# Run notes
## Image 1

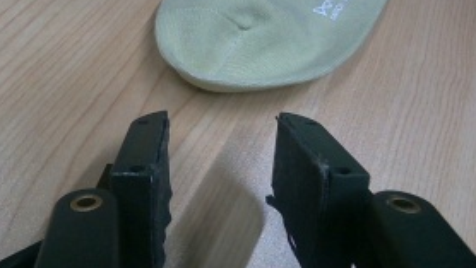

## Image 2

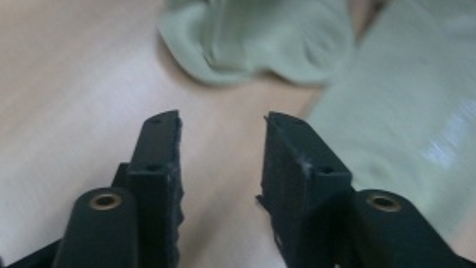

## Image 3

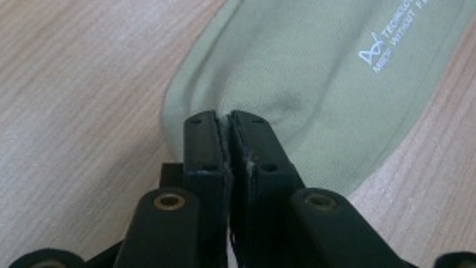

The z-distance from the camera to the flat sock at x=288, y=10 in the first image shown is 0.15 m.
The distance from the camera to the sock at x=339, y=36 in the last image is 0.13 m.
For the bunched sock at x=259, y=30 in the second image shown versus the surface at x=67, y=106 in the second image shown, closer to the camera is the surface at x=67, y=106 in the second image shown.
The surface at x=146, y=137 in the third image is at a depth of 0.12 m.
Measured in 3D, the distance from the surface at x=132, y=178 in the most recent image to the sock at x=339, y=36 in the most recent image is 0.09 m.
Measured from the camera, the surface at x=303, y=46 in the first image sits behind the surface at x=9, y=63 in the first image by 0.04 m.
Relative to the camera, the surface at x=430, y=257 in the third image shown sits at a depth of 0.13 m.
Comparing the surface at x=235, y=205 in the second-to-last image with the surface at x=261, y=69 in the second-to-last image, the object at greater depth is the surface at x=261, y=69 in the second-to-last image.
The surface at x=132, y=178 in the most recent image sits 0.11 m from the camera.
